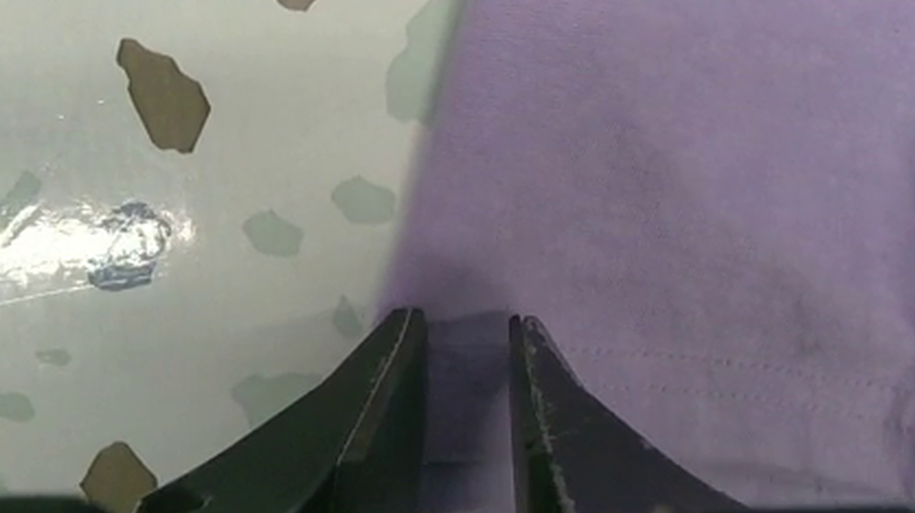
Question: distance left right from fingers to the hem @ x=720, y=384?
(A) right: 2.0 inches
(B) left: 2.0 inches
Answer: (A) right: 2.0 inches

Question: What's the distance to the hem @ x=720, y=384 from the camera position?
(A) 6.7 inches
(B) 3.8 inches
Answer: (A) 6.7 inches

